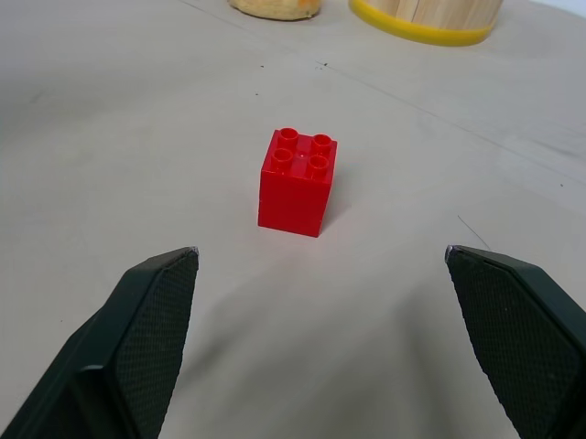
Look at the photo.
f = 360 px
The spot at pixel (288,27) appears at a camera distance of 35.0 centimeters.
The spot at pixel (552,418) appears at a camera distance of 6.1 centimeters.
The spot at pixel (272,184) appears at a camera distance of 15.1 centimeters.
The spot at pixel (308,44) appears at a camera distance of 33.1 centimeters.
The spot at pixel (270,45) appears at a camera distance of 31.8 centimeters.
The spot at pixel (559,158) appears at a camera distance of 25.0 centimeters.
